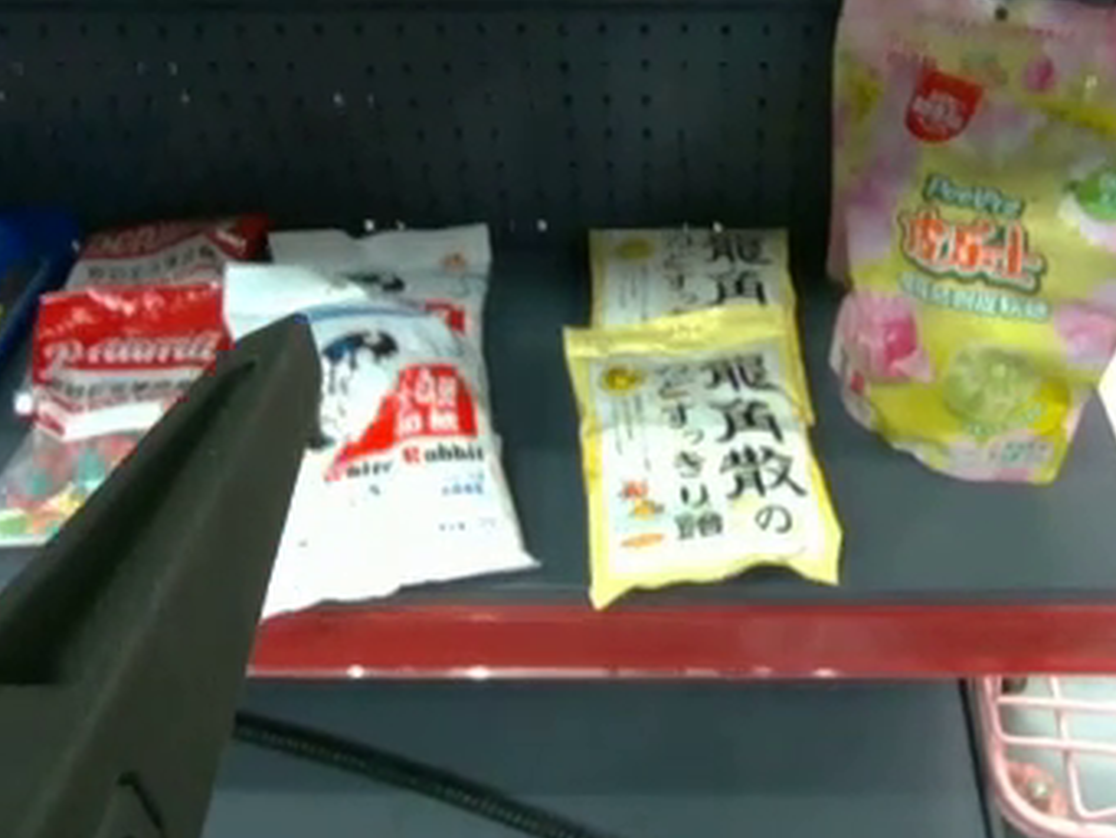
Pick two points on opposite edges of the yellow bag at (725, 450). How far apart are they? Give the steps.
Actual size ≈ 11.8 cm
Opposite edges: (584, 465), (806, 443)
Size in pixels = √((806 - 584)² + (465 - 443)²) = 223 px
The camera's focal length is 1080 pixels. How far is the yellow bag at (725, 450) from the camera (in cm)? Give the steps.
Depth = focal length × actual size / size in pixels = 1080 × 11.8 / 223 = 57.1 cm
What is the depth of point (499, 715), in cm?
89.7
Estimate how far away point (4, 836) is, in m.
0.067
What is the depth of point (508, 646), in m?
0.539
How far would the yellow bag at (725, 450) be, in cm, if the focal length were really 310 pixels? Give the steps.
Depth = focal length × actual size / size in pixels = 310 × 11.8 / 223 = 16.4 cm
